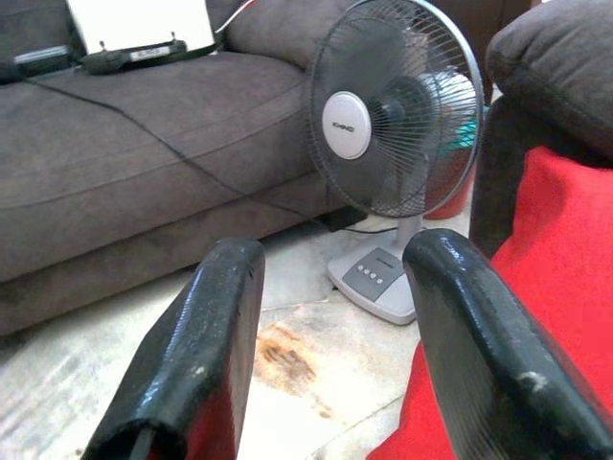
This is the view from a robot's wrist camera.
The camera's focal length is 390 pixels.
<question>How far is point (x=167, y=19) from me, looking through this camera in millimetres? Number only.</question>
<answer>876</answer>
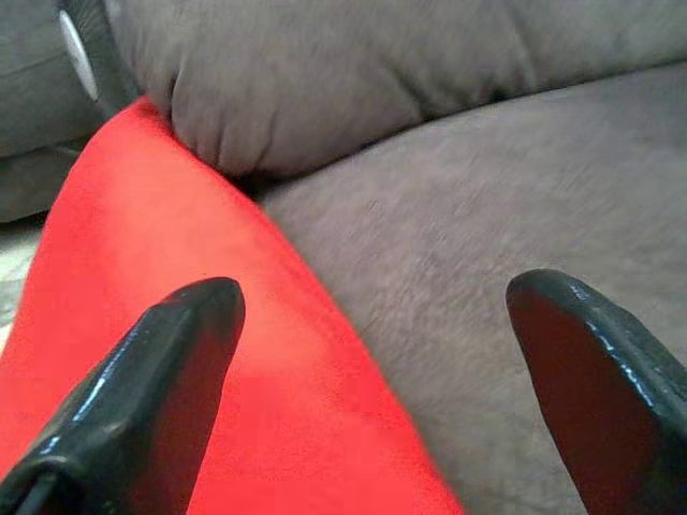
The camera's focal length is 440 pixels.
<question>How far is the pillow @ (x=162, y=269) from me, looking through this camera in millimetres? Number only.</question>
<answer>181</answer>
